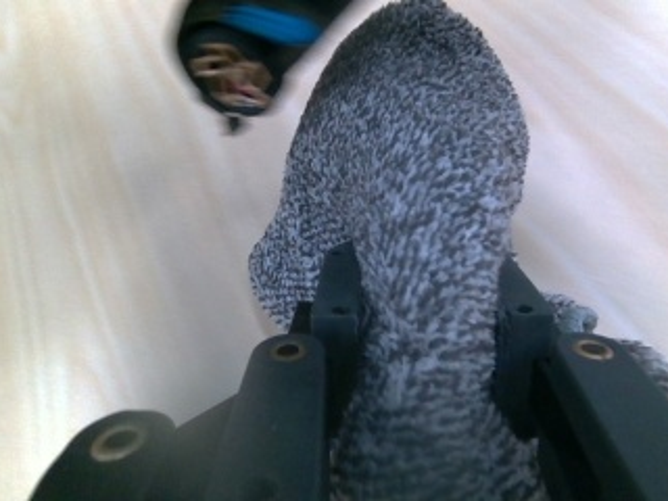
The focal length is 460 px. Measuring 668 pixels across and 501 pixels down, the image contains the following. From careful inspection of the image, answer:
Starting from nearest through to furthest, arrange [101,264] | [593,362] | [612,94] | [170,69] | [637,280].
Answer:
[593,362] → [637,280] → [612,94] → [101,264] → [170,69]

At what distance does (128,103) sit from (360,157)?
0.181 meters

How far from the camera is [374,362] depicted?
76mm

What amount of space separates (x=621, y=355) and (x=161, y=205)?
17.4 centimetres

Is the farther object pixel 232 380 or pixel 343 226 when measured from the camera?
pixel 232 380

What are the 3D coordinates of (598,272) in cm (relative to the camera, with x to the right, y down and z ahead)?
(8.3, 0.7, 13.5)

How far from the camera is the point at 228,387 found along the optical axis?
0.487ft

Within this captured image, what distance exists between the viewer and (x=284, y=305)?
11.5 centimetres

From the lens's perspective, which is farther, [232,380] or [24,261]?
[24,261]

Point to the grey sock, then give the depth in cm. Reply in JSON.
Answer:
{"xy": [412, 170], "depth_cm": 8.1}

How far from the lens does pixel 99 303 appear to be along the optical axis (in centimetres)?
17.7

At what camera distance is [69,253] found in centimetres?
19.3

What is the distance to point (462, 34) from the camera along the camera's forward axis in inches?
3.59

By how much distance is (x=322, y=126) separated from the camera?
99mm

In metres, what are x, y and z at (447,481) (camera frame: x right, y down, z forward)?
(0.017, 0.034, 0.066)

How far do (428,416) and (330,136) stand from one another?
5.9 centimetres

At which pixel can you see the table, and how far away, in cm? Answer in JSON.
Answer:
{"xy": [59, 259], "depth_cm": 19.3}

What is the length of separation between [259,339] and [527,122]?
12.6 cm

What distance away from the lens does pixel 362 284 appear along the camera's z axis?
0.273 ft
